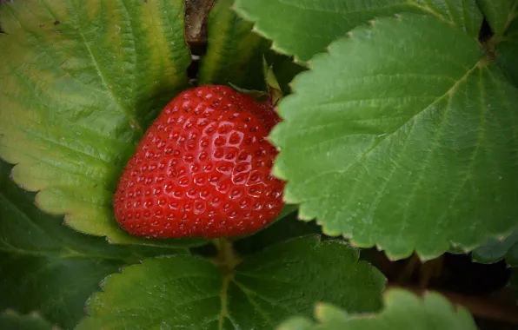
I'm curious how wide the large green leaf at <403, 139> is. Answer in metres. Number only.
0.048
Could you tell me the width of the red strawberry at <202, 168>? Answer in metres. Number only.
0.038
